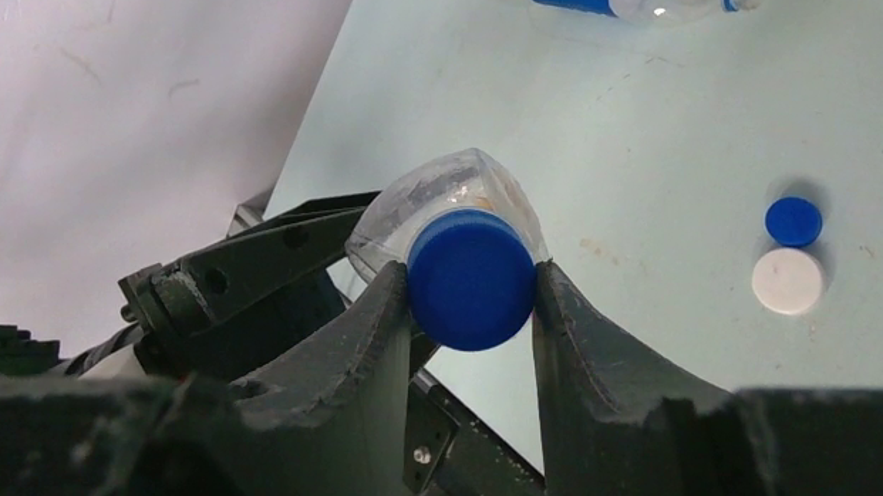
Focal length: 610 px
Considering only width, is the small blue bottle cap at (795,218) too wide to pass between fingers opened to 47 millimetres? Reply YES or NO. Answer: NO
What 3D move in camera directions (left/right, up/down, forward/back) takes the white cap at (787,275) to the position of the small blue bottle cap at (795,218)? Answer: Right by 7 millimetres, up by 34 millimetres, forward by 3 millimetres
